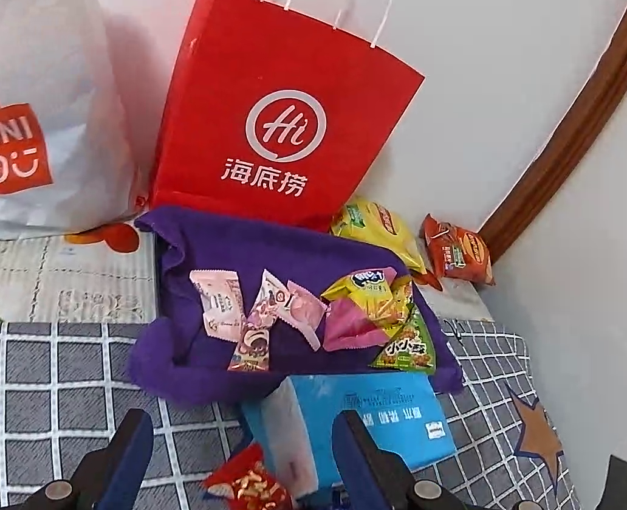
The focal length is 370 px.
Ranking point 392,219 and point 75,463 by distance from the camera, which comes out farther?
Point 392,219 is the farther one.
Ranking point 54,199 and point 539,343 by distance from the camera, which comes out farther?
Point 539,343 is the farther one.
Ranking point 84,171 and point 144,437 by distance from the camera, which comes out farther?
Point 84,171 is the farther one.
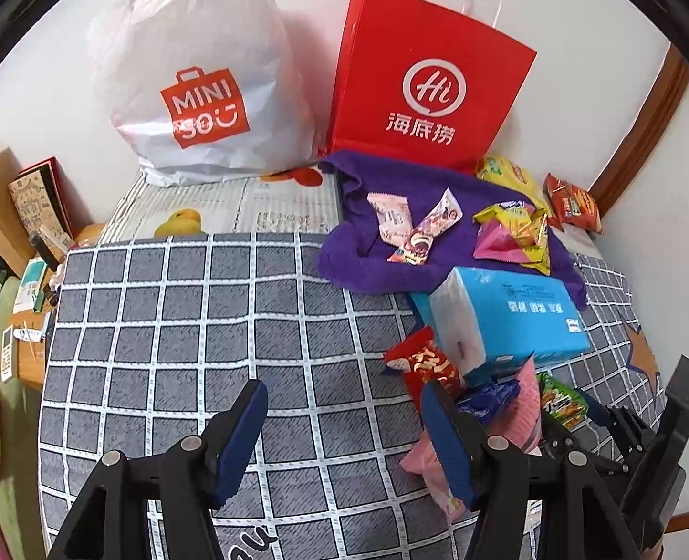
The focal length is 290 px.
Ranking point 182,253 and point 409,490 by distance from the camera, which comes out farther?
Point 182,253 is the farther one.
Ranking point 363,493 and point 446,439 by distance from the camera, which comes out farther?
Point 363,493 is the farther one.
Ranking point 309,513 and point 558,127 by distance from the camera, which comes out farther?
Point 558,127 is the farther one.
